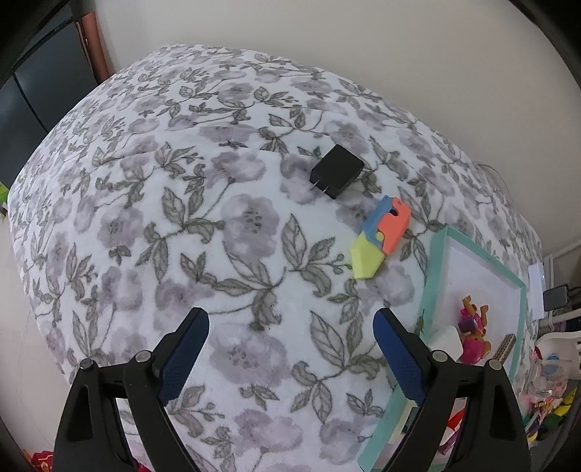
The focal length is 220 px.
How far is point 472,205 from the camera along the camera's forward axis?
0.893ft

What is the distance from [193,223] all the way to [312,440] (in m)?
0.253

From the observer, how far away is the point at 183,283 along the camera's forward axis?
0.647ft

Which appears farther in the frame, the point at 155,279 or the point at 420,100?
the point at 420,100

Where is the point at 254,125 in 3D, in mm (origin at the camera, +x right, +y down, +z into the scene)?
(-49, -174, 275)

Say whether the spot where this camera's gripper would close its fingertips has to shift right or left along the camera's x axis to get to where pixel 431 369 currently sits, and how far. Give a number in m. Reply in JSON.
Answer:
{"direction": "right", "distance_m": 0.054}

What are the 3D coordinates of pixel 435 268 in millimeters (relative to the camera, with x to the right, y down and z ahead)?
(162, 20, 209)

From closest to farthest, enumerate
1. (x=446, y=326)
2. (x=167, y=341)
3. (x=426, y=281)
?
(x=167, y=341) < (x=446, y=326) < (x=426, y=281)

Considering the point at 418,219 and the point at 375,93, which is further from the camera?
the point at 375,93

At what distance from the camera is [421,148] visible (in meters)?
0.297

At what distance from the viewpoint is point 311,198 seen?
0.241m

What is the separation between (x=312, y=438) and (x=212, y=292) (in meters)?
0.176

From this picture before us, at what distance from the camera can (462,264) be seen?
0.762 ft

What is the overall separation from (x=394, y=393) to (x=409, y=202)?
22.8 centimetres

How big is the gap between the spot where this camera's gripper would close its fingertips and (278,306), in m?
0.073

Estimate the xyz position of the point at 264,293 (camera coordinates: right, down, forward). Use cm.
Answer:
(-2.3, 4.0, 20.3)

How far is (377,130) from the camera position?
0.962ft

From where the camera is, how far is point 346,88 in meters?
0.333

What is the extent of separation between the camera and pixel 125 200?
0.716ft

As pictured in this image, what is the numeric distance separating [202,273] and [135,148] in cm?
22.8

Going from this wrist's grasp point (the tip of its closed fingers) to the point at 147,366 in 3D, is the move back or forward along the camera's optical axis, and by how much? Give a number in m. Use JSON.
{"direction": "back", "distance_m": 0.068}

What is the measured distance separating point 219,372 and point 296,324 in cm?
8.6

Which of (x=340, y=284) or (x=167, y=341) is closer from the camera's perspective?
(x=167, y=341)

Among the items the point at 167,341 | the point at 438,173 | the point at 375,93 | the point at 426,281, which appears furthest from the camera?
the point at 375,93

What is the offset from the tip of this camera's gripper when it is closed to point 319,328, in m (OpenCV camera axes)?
(0.028, 0.038, 0.067)

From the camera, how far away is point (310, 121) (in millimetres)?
285

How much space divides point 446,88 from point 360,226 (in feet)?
1.189
